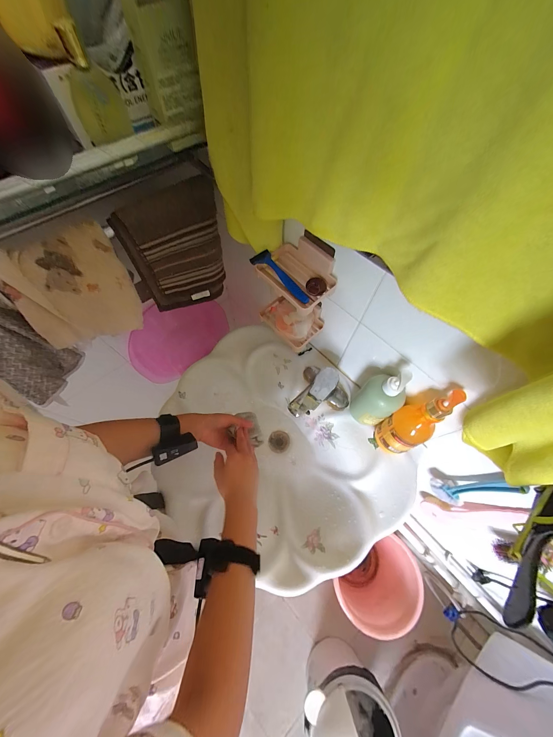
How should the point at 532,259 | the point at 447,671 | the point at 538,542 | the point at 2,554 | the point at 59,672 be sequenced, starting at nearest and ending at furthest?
1. the point at 59,672
2. the point at 2,554
3. the point at 532,259
4. the point at 538,542
5. the point at 447,671

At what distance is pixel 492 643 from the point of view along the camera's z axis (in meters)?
0.739

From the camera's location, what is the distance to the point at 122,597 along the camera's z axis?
0.200 m

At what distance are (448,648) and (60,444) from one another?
1.609 meters

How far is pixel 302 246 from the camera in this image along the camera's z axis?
1.429ft

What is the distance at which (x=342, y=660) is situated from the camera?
3.157 ft

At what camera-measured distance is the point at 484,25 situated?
163mm

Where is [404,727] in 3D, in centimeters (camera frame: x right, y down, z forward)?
(45.9, 129.1, 88.5)

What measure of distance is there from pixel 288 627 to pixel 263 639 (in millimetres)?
111

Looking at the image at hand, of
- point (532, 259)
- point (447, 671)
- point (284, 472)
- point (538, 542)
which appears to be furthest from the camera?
point (447, 671)

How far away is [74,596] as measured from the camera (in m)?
0.169

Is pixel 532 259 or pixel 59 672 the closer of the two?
pixel 59 672

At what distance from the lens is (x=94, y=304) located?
0.411 meters

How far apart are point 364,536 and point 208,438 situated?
1.192 feet

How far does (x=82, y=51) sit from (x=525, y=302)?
1.644 ft

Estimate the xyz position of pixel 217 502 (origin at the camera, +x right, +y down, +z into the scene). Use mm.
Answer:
(-126, 288, 528)

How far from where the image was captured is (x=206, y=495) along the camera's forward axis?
52.8 centimetres

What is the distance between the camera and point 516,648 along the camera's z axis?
2.268 ft

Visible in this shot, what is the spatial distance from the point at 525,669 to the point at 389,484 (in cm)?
70.5

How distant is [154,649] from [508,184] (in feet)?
1.752

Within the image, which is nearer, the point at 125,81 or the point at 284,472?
the point at 125,81

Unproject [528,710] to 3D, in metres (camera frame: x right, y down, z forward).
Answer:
(0.602, 0.818, 0.587)
